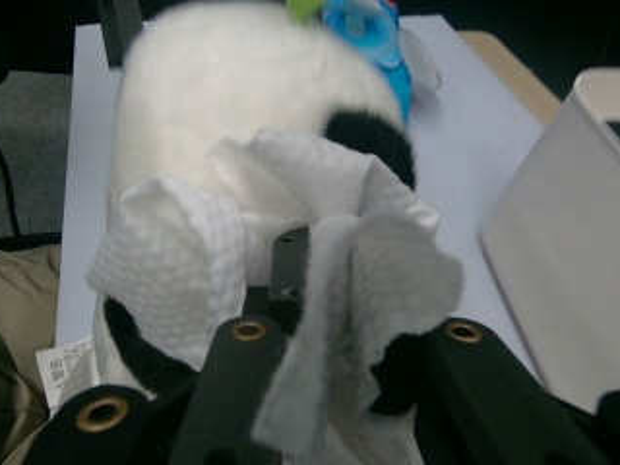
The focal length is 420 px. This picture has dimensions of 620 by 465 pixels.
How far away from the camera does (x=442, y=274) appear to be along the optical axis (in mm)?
81

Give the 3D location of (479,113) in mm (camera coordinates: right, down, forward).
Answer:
(194, -137, 491)

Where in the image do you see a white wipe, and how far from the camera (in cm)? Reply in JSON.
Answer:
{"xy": [328, 309], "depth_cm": 8.4}

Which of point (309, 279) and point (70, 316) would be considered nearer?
point (309, 279)

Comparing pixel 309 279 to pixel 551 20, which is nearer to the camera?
pixel 309 279

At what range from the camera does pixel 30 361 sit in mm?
370

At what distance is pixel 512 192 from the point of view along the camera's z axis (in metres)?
0.32

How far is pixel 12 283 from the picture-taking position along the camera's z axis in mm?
384

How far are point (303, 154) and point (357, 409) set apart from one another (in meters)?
0.06

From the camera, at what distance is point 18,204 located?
3.707 ft

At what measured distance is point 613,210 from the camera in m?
0.23

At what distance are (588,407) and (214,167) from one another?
0.891 feet

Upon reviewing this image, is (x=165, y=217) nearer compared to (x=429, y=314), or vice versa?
(x=429, y=314)

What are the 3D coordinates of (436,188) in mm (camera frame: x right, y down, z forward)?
(119, -41, 404)

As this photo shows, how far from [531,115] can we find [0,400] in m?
0.62

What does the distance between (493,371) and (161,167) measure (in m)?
0.09

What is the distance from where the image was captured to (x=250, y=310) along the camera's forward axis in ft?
0.29

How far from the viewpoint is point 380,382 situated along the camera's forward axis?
3.07 inches
